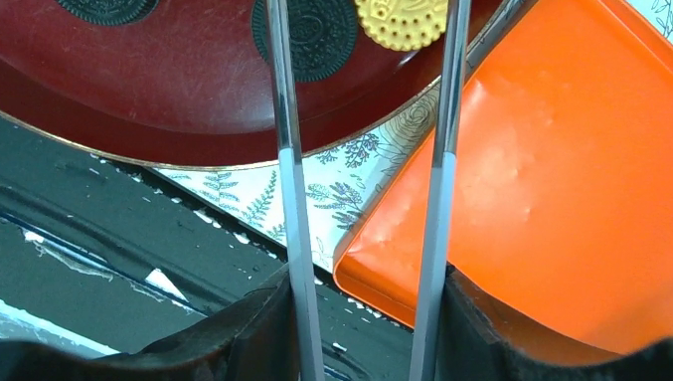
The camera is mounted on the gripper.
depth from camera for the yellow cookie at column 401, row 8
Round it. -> 7 in.
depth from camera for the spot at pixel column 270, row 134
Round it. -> 9 in.
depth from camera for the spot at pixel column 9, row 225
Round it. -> 10 in.
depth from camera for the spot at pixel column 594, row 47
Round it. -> 8 in.
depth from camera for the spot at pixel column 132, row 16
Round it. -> 7 in.
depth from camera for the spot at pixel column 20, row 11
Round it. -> 8 in.
